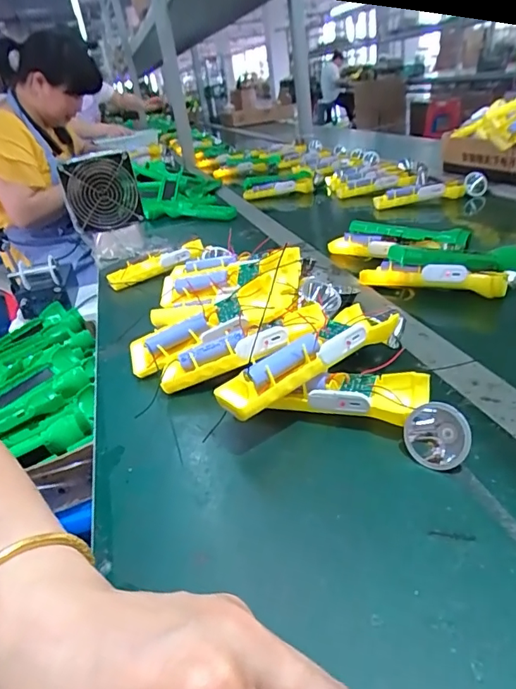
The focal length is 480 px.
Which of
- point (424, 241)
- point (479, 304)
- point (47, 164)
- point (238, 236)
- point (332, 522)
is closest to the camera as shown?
point (332, 522)

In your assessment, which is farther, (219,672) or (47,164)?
(47,164)

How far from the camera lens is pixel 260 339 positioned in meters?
0.429

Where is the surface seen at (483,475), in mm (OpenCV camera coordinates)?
(151, 87, 323)

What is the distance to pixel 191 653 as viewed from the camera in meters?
0.148

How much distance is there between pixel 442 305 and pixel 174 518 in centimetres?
40.3

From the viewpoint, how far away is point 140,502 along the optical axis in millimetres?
354

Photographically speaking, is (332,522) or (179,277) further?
(179,277)

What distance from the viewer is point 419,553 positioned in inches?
11.06

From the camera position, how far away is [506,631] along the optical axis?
237mm

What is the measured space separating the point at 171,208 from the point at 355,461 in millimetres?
825

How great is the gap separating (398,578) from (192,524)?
13.9 centimetres

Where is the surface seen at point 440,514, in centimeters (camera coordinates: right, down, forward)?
(11.2, 10.5, 29.8)

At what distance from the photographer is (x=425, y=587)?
261 mm

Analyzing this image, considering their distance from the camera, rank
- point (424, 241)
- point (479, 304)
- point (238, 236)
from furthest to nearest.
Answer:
1. point (238, 236)
2. point (424, 241)
3. point (479, 304)

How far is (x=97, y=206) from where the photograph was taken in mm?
806

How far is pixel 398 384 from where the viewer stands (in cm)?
39.3

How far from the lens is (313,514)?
315 millimetres

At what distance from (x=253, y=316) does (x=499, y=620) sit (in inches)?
11.88

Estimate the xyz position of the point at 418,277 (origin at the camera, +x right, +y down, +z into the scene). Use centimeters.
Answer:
(19.1, -7.9, 57.6)

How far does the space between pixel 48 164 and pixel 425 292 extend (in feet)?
4.062

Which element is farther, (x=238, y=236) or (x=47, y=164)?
(x=47, y=164)

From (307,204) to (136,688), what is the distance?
3.523 feet
